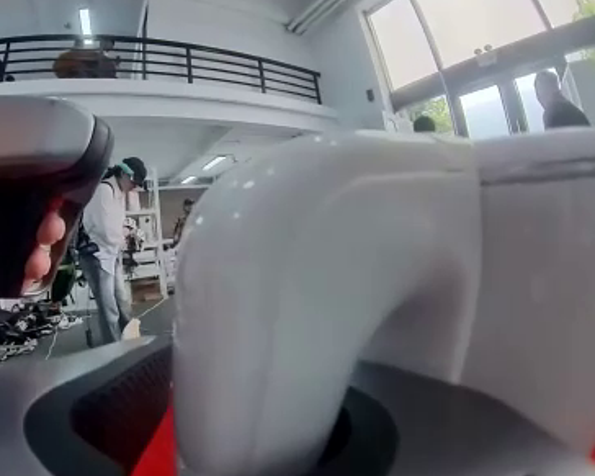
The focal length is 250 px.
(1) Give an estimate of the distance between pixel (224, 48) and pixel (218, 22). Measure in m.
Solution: Around 0.47 m.
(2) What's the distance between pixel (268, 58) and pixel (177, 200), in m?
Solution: Around 3.00 m.
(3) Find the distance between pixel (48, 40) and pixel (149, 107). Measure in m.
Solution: Around 1.68 m.
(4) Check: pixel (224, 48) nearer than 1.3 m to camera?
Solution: No.
